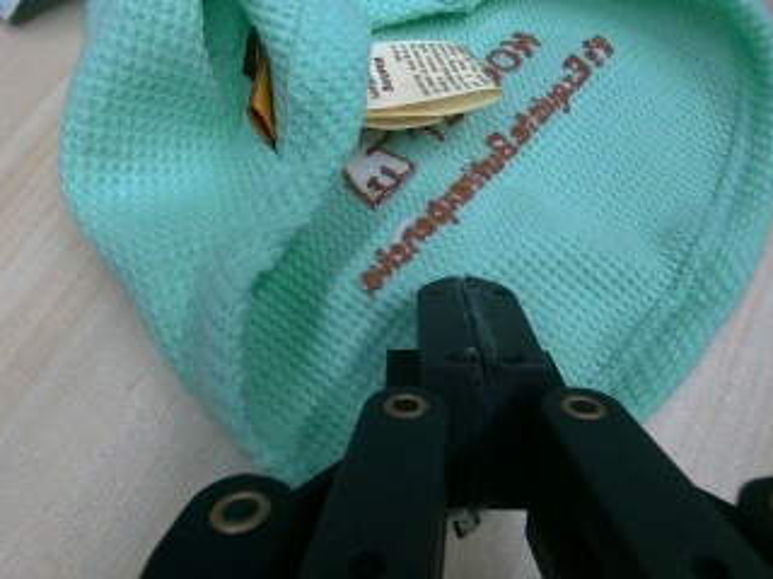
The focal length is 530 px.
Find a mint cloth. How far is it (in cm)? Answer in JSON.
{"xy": [588, 194], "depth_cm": 12.8}
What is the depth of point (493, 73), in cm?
13.7
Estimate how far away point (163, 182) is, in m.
0.096
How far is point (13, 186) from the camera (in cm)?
11.9
